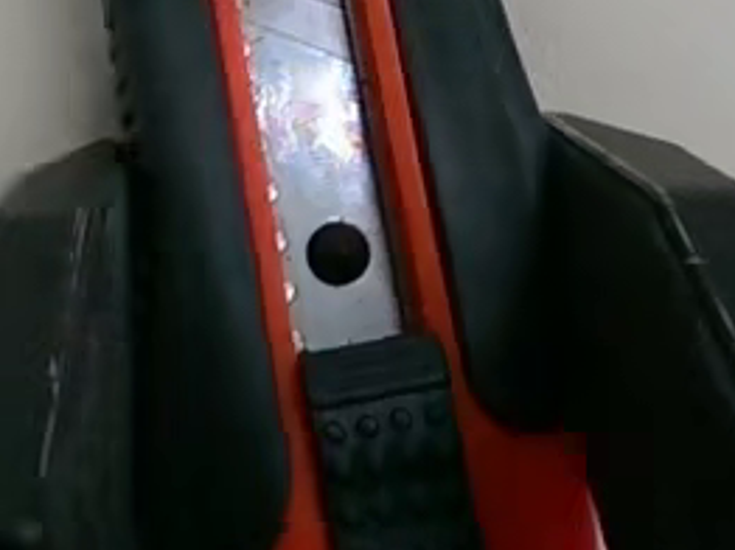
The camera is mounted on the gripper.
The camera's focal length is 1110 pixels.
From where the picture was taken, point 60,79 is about 3.7 in away.
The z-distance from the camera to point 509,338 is 3.2 in.
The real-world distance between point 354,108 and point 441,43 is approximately 0.3 in.
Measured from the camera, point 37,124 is 3.7 in away.
